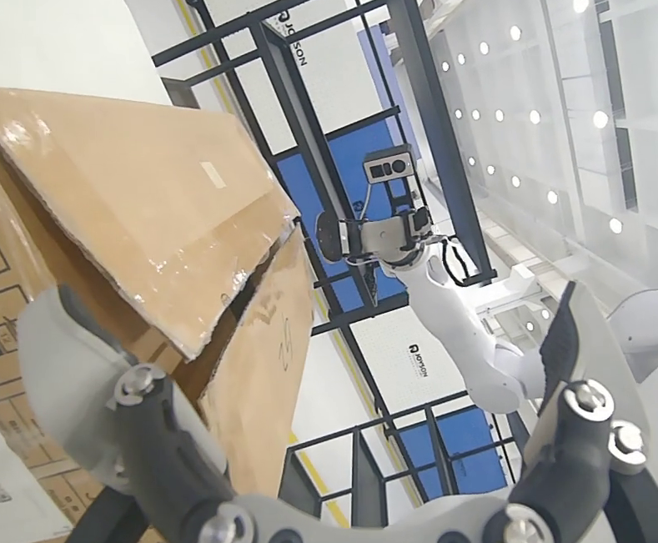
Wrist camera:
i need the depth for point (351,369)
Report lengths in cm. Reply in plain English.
Point (351,369) has a depth from the camera of 372.7 centimeters.
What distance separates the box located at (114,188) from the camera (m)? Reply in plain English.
The range from the camera to the box located at (114,188) is 0.180 meters.
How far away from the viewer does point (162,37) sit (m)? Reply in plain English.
The camera is separated from point (162,37) by 2.253 meters.
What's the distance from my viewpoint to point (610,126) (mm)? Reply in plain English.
Point (610,126) appears at a camera distance of 4477 millimeters.
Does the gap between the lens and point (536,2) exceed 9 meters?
no
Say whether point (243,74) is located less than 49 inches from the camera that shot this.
no
